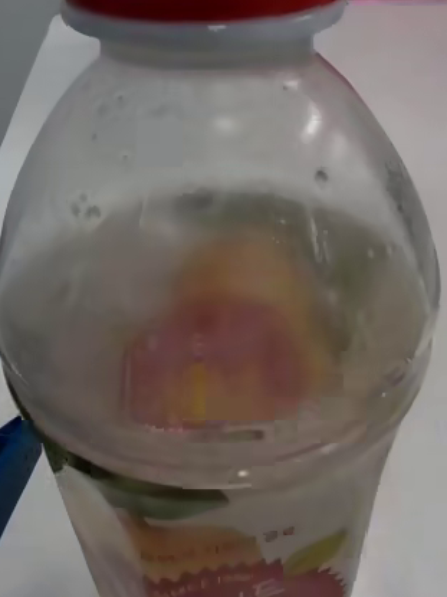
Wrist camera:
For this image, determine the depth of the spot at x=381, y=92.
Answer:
approx. 52.4 centimeters
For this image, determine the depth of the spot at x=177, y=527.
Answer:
approx. 7.5 centimeters
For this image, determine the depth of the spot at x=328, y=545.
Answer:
approx. 8.9 centimeters
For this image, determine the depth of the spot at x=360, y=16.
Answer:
approx. 73.2 centimeters
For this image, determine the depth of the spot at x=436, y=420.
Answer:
approx. 23.5 centimeters
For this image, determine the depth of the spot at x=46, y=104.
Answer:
approx. 49.8 centimeters
